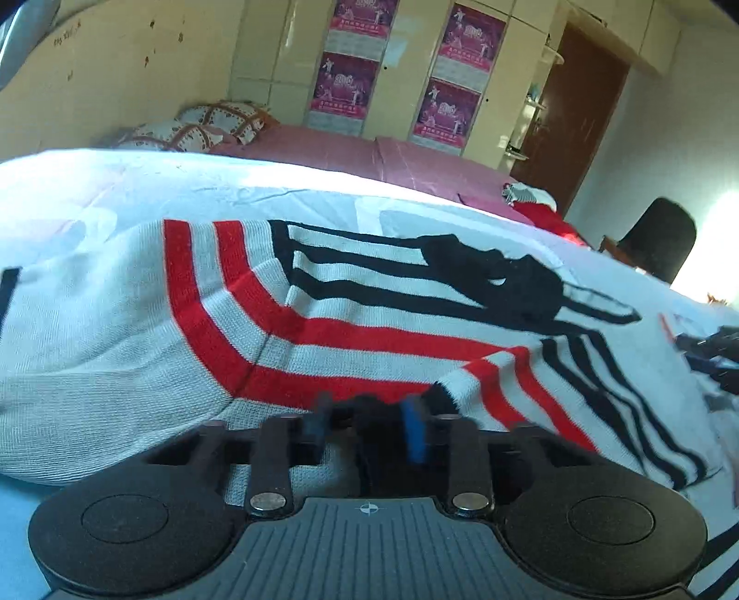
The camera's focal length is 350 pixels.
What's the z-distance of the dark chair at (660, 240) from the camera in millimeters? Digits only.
1880
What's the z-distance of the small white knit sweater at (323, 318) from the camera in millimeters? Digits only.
173
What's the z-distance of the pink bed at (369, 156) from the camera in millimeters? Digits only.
1425
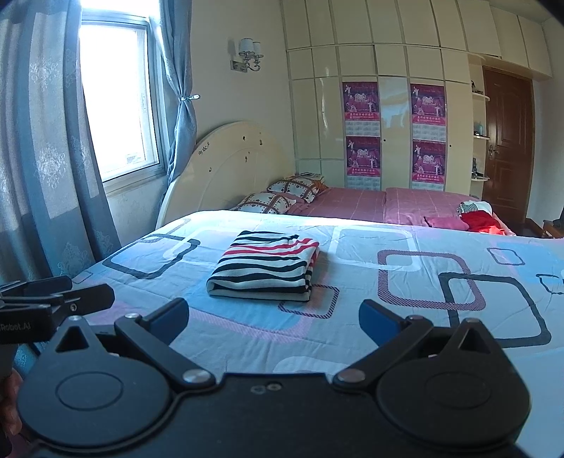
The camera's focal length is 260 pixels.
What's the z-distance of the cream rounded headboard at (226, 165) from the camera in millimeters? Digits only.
1744
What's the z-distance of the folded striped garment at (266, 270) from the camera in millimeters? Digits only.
548
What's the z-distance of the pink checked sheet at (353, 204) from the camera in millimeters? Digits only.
2026
